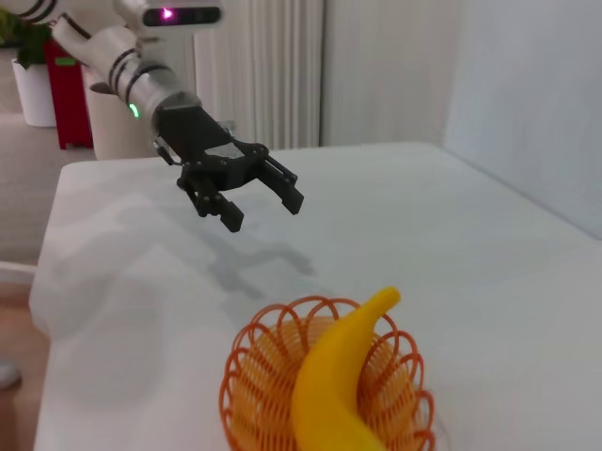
What's the distance from my viewpoint to point column 264, row 24 (metres)? Format: JSON

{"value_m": 1.561}

Depth to point column 557, row 356, please. [metres] Format: JSON

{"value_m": 0.451}

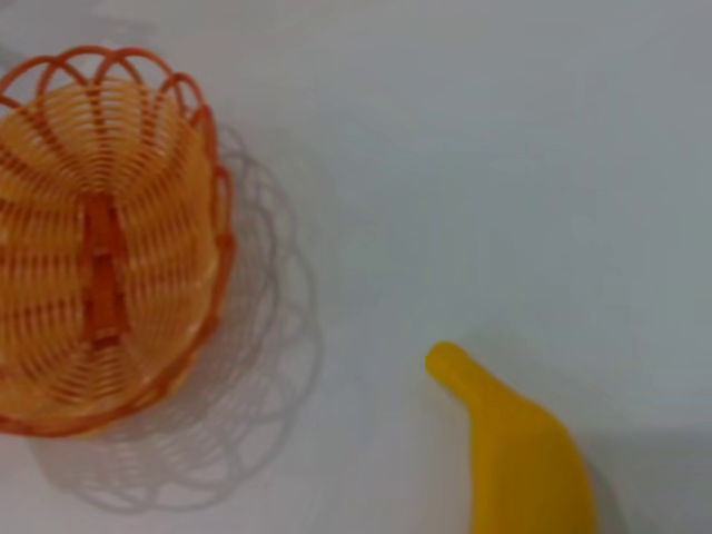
What's the distance from my viewpoint to point column 653, row 492 (metres)? Format: JSON

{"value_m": 0.211}

Depth to point column 404, row 244, please. [metres] Format: JSON

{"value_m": 0.278}

